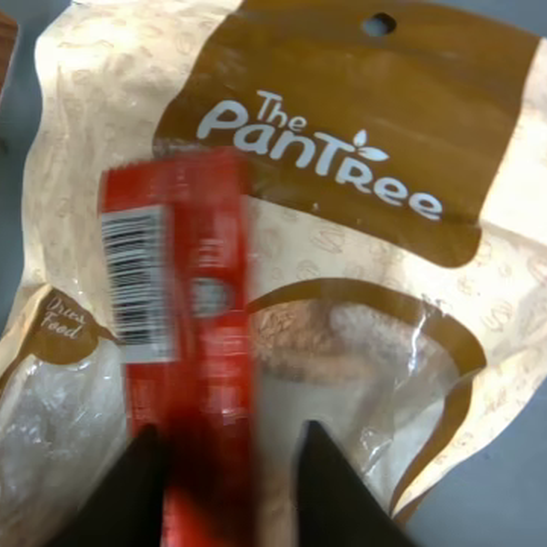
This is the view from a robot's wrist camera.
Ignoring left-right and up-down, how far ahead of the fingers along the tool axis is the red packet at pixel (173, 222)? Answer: 0.9 cm.
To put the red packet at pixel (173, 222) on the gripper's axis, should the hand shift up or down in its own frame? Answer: Up.
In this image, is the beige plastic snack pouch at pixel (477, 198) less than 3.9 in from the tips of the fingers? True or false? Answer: True.
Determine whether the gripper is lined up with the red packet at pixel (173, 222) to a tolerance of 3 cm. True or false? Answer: False.
